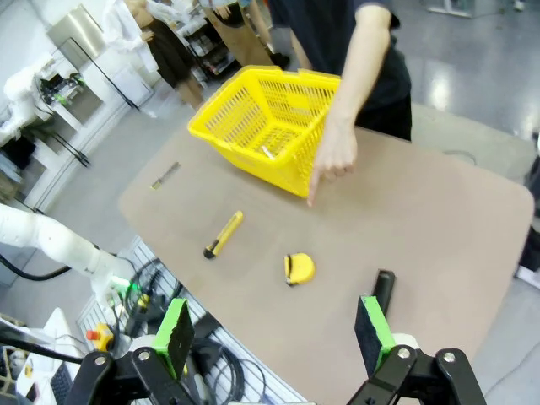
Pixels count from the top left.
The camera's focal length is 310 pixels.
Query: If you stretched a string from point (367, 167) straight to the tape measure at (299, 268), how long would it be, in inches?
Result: 11.4 inches.
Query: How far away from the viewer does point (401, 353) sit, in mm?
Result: 89 millimeters.
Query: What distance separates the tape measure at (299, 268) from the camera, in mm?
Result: 607 millimeters.
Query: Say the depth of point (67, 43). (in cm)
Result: 280.7 centimeters.
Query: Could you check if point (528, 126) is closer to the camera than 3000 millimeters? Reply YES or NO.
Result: YES.
